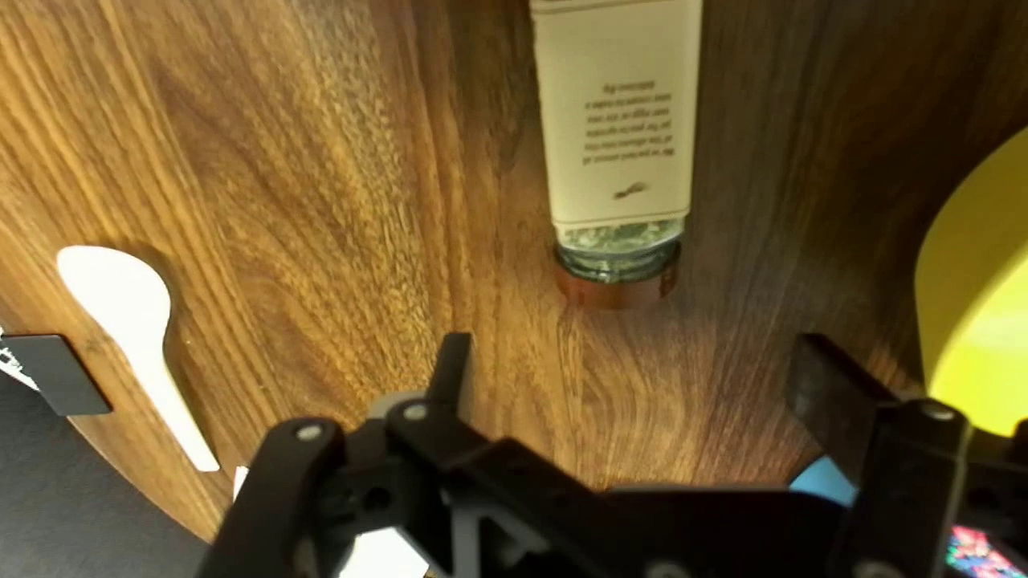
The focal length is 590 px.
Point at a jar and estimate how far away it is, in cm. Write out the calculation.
Location: (619, 120)
Edges: (544, 148), (694, 148)
Size in pixels = 694 - 544 = 150 px
Actual size ~ 4.2 cm
Depth = focal length * actual size / size in pixels = 590 * 4.2 / 150 = 16.5 cm
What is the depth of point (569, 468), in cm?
32.4
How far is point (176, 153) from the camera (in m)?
0.207
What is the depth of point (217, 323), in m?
0.254
